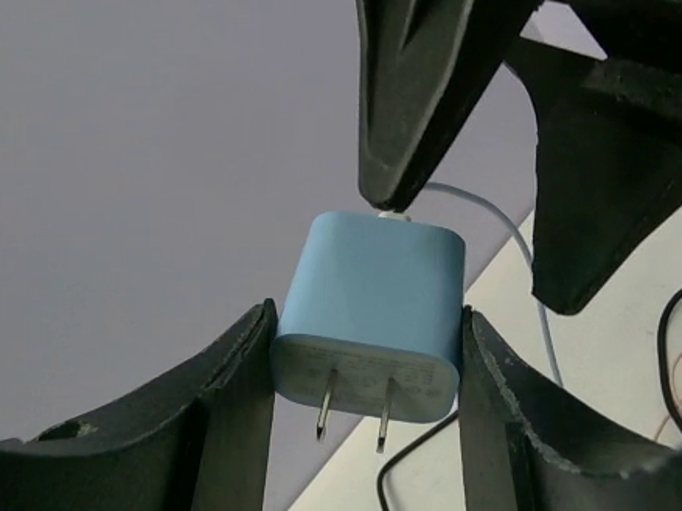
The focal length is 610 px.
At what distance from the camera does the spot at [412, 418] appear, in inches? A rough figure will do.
Roughly 6 in.

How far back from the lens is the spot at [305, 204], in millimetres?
Estimated at 720 mm.

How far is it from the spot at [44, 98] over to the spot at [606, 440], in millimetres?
Roughly 626 mm in a straight line.

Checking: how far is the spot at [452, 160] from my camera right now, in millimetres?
About 816 mm from the camera.

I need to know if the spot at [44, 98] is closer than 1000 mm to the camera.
yes

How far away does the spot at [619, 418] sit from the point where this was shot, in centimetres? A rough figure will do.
It's about 52 cm away.

